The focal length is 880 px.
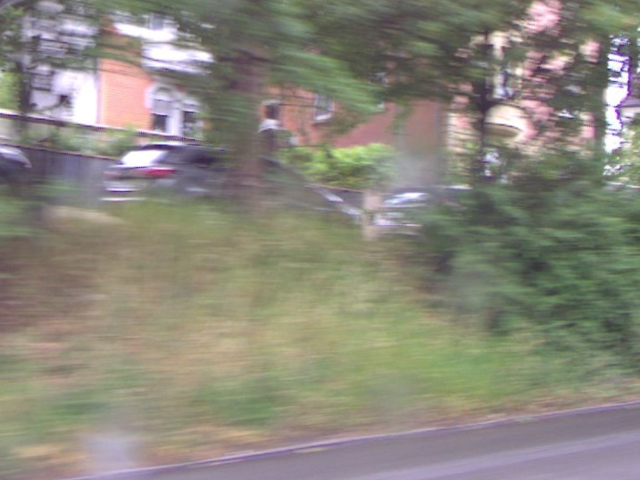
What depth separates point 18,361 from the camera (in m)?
7.11

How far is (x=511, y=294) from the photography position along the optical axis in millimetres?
12832

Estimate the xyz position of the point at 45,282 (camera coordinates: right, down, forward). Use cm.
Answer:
(-286, 43, 884)

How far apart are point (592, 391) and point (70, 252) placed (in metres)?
6.48

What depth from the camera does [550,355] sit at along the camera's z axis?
1141cm

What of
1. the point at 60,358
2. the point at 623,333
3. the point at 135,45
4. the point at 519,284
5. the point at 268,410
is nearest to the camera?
the point at 135,45

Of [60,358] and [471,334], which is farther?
[471,334]

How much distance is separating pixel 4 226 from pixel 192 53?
256 cm

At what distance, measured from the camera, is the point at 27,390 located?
6.80 metres

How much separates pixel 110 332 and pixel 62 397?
1370 millimetres

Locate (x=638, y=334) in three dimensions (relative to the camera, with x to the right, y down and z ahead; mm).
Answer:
(4123, 1223, 12903)

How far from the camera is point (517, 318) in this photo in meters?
11.6

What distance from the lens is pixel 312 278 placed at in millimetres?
11165

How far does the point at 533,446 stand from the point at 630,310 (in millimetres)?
4749

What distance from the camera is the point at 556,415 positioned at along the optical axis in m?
10.4

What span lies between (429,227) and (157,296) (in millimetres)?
5108

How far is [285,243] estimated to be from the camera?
11536 millimetres

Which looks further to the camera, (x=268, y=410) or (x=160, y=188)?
(x=160, y=188)

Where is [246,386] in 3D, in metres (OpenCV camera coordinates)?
(-0.69, 1.31, 8.20)

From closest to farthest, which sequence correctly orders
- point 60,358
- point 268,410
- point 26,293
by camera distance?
point 60,358
point 268,410
point 26,293

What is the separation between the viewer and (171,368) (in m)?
8.25

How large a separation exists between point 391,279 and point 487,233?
4.24ft

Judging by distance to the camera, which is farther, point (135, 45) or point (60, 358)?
point (60, 358)
